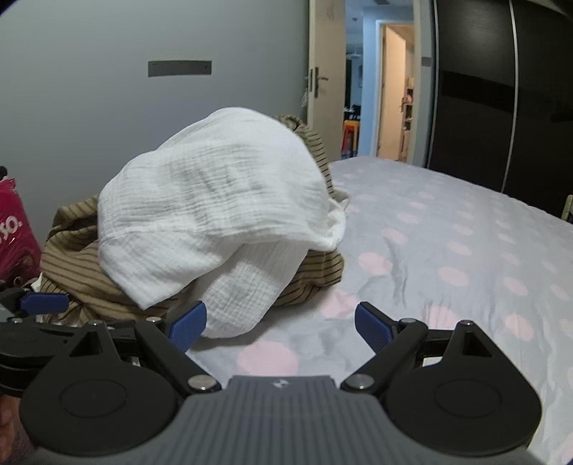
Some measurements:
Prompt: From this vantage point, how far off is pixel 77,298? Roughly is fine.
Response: 12 in from the camera.

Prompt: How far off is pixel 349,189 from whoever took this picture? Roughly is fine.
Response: 37 in from the camera.

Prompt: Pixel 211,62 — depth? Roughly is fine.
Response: Pixel 211,62 sits about 55 in away.

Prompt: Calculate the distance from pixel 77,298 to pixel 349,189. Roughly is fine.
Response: ~35 in

